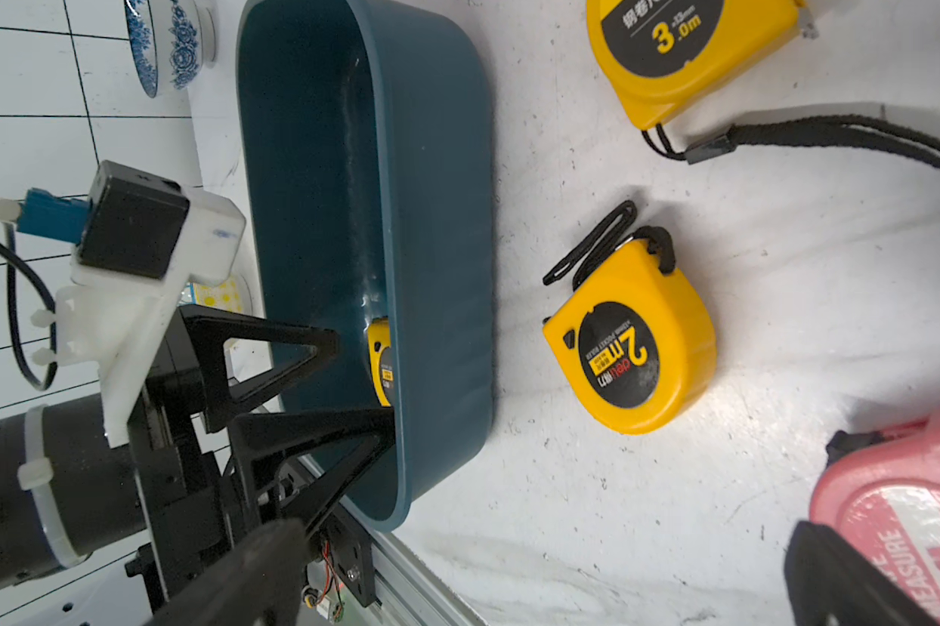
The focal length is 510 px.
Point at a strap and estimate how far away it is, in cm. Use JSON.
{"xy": [848, 131], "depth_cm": 13.5}
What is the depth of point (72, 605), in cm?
34.3
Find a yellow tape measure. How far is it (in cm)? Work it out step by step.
Pixel: (632, 332)
Edge pixels: (582, 241), (676, 415)
Span in pixels = √((676 − 582)² + (415 − 241)²) = 198 px
True span ≈ 6.9 cm
Depth = focal length × true span / span in pixels = 510 × 6.9 / 198 = 17.8 cm
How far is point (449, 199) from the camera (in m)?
0.215
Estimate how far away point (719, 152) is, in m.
0.158
